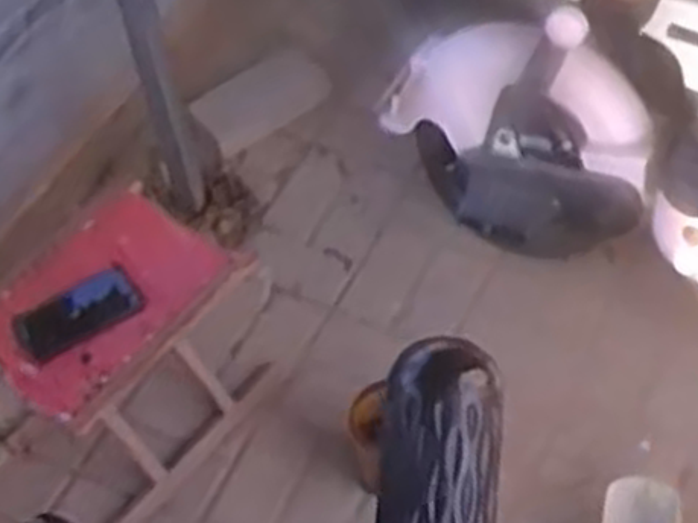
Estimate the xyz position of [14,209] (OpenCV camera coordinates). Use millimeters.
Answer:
(-531, -84, 1894)

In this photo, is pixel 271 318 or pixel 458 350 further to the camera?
pixel 271 318

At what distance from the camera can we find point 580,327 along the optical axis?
5.506ft

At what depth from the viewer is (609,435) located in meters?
1.598

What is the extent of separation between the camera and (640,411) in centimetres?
160.8

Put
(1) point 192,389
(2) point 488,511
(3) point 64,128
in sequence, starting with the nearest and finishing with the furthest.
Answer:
(2) point 488,511
(1) point 192,389
(3) point 64,128

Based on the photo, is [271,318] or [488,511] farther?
[271,318]

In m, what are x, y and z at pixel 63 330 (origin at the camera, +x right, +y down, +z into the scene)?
(-0.351, 0.086, 1.459)

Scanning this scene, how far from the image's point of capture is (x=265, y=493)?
61.14 inches

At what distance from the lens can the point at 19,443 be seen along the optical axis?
1611 millimetres

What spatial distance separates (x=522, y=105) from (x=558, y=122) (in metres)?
0.054

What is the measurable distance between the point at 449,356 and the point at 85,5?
5.329 feet

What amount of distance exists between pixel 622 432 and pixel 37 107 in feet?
3.387

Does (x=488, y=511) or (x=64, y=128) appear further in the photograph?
(x=64, y=128)

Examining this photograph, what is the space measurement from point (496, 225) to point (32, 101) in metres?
0.783

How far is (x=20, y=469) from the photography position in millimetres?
1601

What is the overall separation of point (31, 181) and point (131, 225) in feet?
1.443

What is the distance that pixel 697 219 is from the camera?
145.1cm

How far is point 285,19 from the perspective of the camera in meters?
2.216

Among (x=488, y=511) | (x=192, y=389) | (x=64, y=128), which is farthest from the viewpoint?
(x=64, y=128)

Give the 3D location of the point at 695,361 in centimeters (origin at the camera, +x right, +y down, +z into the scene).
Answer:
(50.7, 14.6, 162.7)

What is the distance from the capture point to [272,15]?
222.4 cm

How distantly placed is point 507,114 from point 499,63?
71 millimetres
